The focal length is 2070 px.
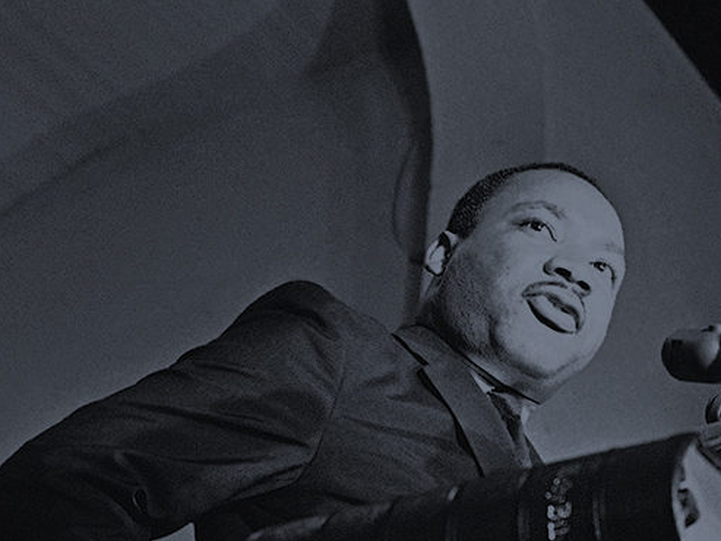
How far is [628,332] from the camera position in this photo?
17.3 feet

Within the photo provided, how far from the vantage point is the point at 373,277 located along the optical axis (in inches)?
216

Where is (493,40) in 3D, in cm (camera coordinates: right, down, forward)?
(35, -60, 539)

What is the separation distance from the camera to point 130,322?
6104mm

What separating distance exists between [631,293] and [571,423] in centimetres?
49

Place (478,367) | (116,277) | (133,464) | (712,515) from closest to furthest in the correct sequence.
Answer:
1. (712,515)
2. (133,464)
3. (478,367)
4. (116,277)

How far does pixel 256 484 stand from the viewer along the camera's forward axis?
1.38 m

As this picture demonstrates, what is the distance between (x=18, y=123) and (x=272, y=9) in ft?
3.41

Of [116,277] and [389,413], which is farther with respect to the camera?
[116,277]

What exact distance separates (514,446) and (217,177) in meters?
4.78

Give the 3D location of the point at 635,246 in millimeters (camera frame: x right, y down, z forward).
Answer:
(728, -64, 5441)

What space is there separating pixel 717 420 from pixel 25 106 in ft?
17.7

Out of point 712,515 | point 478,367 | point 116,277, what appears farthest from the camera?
point 116,277

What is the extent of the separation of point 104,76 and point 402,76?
1.07 m

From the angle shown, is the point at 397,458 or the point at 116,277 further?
the point at 116,277

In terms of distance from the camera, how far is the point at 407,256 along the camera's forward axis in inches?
212

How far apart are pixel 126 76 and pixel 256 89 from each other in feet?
1.46

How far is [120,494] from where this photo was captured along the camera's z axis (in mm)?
1306

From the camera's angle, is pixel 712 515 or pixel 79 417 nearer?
pixel 712 515

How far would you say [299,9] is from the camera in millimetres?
6034

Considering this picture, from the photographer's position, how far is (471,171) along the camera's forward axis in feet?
17.4

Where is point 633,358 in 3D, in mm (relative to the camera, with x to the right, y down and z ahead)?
(700, 226, 5258)

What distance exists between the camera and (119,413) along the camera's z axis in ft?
4.42
